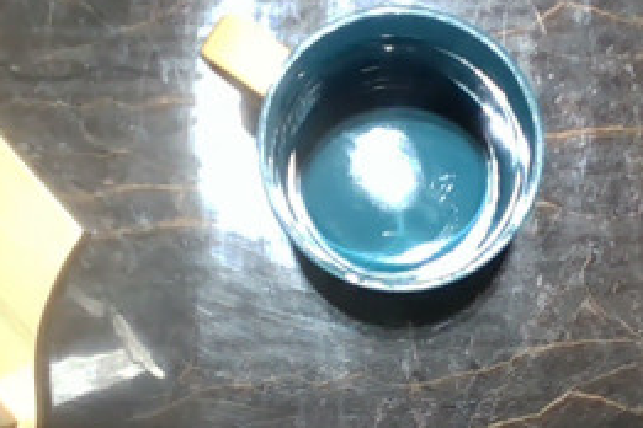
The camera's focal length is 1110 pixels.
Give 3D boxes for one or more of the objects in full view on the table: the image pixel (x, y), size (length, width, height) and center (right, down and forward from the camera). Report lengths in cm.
1. blue mug: [402, 151]; [9.6, 8.3, 9.6]; [1.9, -1.6, 37.7] cm

